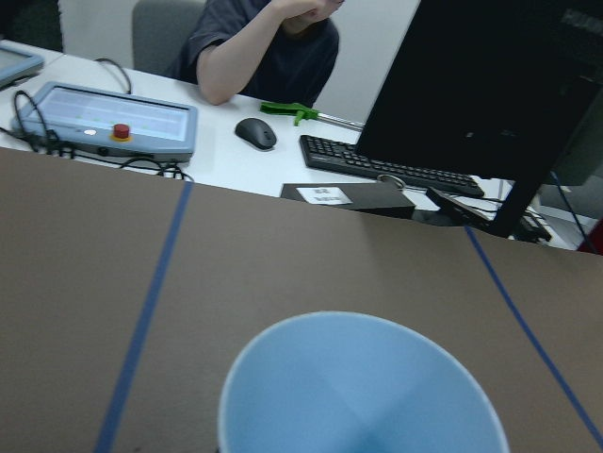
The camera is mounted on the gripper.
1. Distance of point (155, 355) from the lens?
Along the camera's viewing axis, point (155, 355) is 32.7 cm out.
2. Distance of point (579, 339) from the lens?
Along the camera's viewing axis, point (579, 339) is 48.7 cm out.
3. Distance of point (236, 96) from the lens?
Along the camera's viewing axis, point (236, 96) is 107.9 cm out.
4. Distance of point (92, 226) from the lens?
Along the camera's viewing axis, point (92, 226) is 43.6 cm out.
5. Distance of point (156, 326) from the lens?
Along the camera's viewing axis, point (156, 326) is 35.1 cm out.
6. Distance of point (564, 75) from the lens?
Along the camera's viewing axis, point (564, 75) is 60.7 cm out.
